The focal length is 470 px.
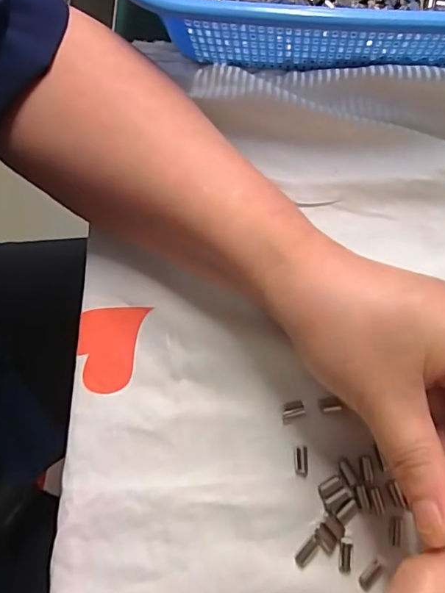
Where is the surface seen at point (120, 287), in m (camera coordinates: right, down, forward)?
(-0.052, -0.008, 0.266)

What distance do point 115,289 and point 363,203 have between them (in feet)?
0.469

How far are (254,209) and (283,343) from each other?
0.268ft

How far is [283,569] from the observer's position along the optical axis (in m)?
0.239

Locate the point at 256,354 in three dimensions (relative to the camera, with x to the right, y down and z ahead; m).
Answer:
(0.019, 0.027, 0.253)

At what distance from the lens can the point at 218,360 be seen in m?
0.255

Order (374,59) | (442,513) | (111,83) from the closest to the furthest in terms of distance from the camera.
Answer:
(442,513) < (111,83) < (374,59)

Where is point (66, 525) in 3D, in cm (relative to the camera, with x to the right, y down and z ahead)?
(-6.8, 9.9, 25.6)

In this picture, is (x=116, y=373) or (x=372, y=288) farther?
(x=116, y=373)

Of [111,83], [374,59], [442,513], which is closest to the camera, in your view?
[442,513]

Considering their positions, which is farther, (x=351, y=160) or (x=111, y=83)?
(x=351, y=160)

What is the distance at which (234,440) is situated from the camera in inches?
9.87

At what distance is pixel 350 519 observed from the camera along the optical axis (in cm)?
23.8

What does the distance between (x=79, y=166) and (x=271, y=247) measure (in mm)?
99

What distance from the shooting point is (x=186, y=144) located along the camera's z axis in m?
0.208

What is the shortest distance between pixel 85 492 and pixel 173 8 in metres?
0.228

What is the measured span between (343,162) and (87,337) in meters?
0.165

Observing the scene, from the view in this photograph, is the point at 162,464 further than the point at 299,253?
Yes

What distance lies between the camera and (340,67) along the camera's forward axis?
0.251 metres

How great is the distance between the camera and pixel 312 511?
242 mm

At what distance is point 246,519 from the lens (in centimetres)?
24.5

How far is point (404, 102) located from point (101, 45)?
0.539ft

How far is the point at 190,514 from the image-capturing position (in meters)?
0.248
